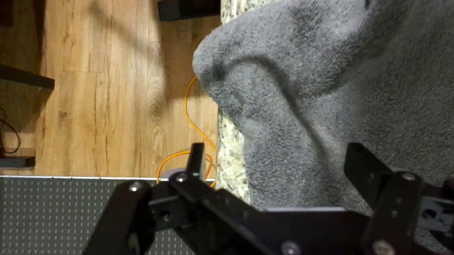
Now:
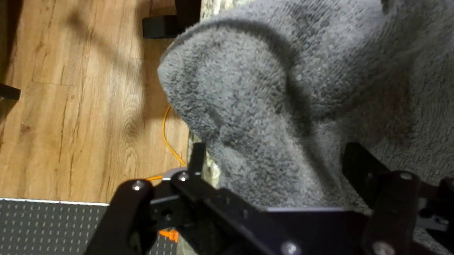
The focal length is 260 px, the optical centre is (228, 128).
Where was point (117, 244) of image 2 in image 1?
on the gripper
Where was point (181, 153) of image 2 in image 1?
[204, 129]
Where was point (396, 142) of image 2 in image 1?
[378, 108]
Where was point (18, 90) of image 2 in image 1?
[52, 80]
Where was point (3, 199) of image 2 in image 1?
[52, 177]
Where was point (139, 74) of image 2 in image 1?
[159, 57]
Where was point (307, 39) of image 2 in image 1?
[305, 34]
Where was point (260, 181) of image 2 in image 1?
[273, 141]
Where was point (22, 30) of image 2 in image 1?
[49, 23]
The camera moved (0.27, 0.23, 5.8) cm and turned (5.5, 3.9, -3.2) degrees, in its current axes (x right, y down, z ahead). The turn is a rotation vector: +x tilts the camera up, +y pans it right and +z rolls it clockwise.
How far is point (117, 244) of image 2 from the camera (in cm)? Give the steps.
Match in image 1: it moves with the camera, so can't triangulate
Depth by eye ≈ 7.8 cm
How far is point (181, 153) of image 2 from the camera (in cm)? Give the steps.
Match in image 1: (204, 129)
Lens distortion: small
Without the rotation = (204, 129) rotated by (-5.5, -3.9, 3.2) degrees = (185, 152)
Disparity in x = 185 - 181 = 4 px, too small to triangulate
Depth by eye ≈ 103.3 cm
